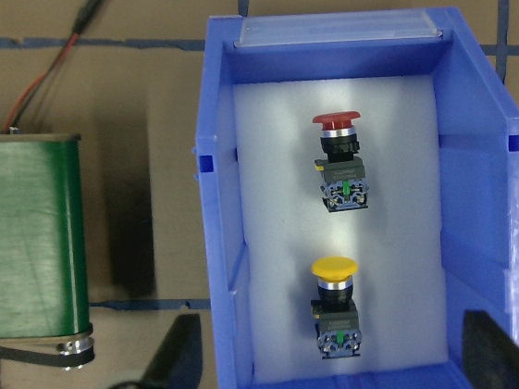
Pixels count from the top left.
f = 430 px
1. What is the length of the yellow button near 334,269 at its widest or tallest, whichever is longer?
about 3.9 centimetres
